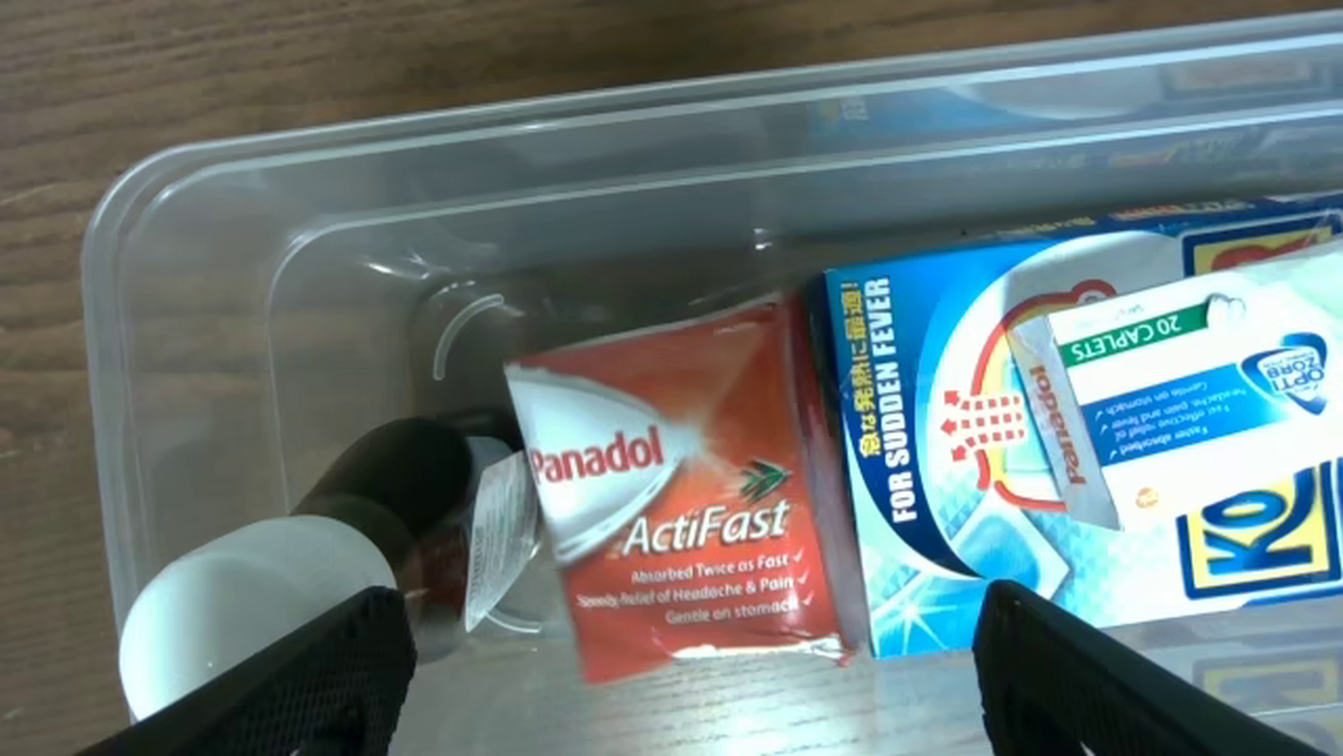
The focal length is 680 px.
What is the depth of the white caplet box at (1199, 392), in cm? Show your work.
Real size ≈ 4.8 cm
Opposite edges: (1173, 285), (1226, 497)
Size in the image = sqrt((1226 - 1173)^2 + (497 - 285)^2) = 219 px
Depth = focal length * real size / size in the image = 680 * 4.8 / 219 = 14.9 cm
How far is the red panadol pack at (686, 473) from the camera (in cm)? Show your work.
Real size ≈ 8.0 cm
Opposite edges: (652, 331), (729, 651)
Size in the image = sqrt((729 - 652)^2 + (651 - 331)^2) = 329 px
Depth = focal length * real size / size in the image = 680 * 8.0 / 329 = 16.5 cm
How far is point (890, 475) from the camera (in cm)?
17.3
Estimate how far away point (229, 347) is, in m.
0.202
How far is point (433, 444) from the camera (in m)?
0.141
